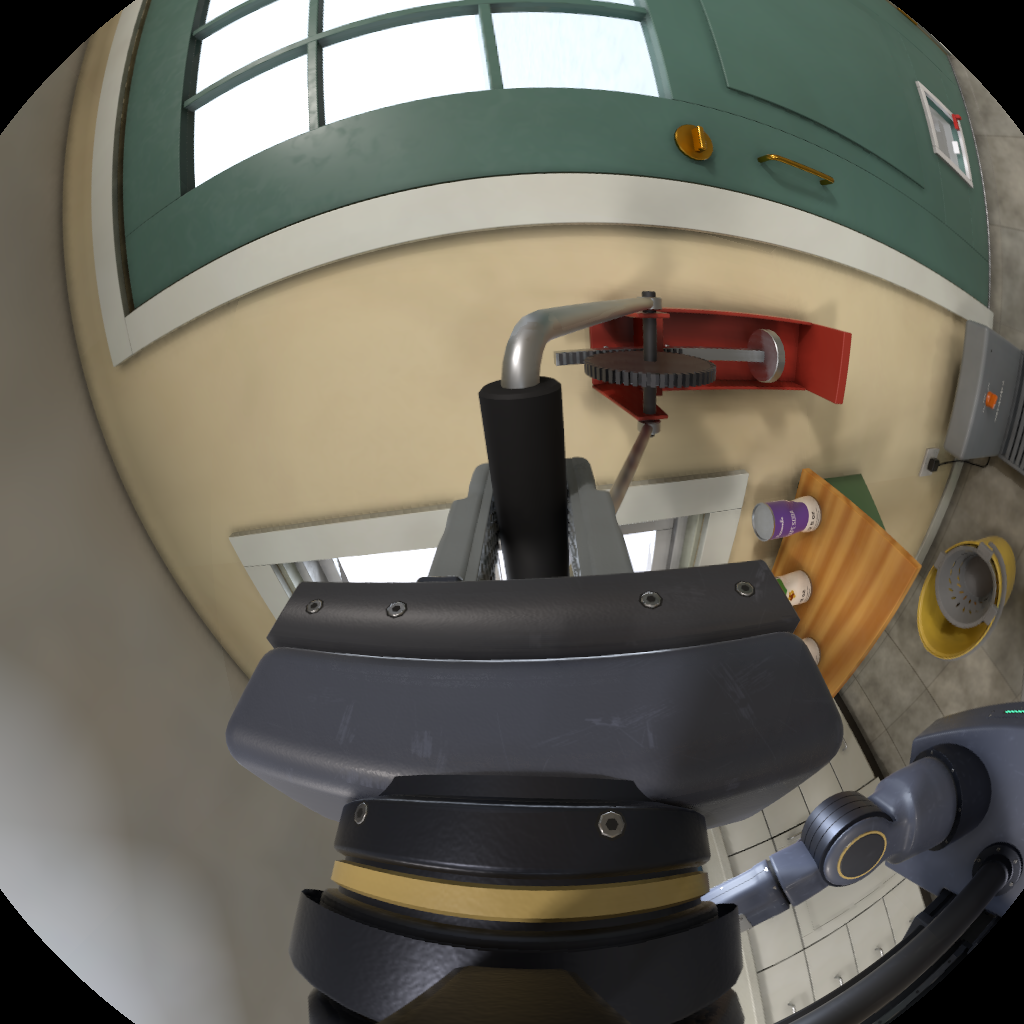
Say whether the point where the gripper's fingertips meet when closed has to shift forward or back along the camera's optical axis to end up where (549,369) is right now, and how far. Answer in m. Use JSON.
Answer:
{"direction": "forward", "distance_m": 0.324}

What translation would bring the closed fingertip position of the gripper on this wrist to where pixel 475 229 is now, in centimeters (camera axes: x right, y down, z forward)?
(-5.3, -32.5, 20.8)

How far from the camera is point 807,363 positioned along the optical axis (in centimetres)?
44.5

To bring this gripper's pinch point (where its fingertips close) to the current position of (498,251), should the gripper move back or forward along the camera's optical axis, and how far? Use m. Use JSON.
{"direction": "forward", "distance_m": 0.237}

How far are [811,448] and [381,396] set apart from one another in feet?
2.463

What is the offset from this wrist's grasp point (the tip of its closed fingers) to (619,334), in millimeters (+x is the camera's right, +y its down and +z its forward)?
(133, -221, 293)

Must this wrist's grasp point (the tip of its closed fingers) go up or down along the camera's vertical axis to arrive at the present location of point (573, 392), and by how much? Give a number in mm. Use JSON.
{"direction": "up", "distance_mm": 151}

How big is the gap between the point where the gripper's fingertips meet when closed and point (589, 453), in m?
0.413

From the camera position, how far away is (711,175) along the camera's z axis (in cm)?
33.4

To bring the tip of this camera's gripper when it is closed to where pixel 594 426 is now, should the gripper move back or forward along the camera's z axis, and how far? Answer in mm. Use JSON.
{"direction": "forward", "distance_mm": 370}

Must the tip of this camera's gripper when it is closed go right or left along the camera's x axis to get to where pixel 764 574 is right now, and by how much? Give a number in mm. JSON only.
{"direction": "right", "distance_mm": 45}

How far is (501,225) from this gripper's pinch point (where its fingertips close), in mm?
389

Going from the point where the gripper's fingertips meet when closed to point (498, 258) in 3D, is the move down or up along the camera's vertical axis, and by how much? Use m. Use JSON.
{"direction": "up", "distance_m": 0.302}

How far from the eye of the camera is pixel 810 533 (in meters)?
0.556

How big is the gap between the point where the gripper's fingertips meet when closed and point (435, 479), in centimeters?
42.1

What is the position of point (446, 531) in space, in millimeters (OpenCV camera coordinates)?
(-21, 6, 119)

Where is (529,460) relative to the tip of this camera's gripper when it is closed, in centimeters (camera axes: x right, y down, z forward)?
(-0.4, -0.2, -4.9)

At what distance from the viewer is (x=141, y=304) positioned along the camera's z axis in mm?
353

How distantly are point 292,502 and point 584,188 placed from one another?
0.632 meters

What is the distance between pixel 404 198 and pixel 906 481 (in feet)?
4.042
